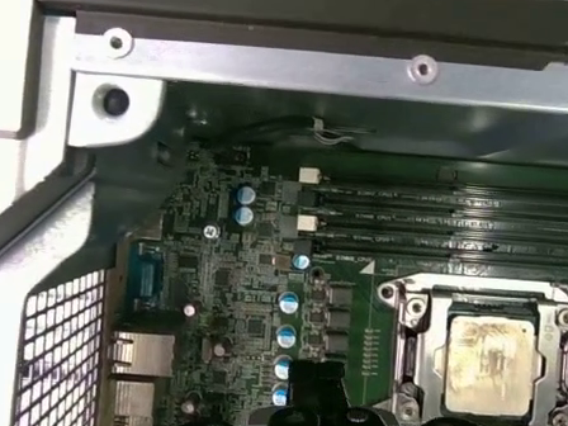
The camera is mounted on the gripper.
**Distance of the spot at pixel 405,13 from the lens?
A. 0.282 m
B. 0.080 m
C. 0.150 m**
B.

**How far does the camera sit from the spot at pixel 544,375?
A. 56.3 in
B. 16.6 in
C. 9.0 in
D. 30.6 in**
C.

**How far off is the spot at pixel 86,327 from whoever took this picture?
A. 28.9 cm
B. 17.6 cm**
B.

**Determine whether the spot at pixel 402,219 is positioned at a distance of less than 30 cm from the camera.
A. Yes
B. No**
A.

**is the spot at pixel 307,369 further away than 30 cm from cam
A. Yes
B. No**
B.

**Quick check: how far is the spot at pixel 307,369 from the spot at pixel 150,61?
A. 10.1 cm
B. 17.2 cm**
A.

